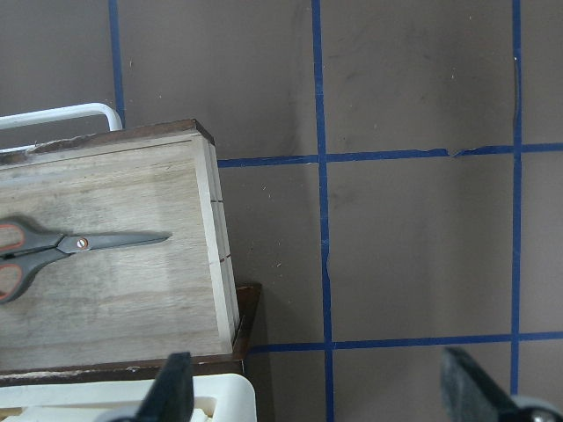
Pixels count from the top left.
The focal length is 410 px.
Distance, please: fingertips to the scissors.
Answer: About 33.2 cm.
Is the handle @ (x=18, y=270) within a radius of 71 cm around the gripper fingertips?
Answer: yes
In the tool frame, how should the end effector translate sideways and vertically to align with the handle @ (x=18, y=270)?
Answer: 26.4 cm left, then 2.0 cm down.
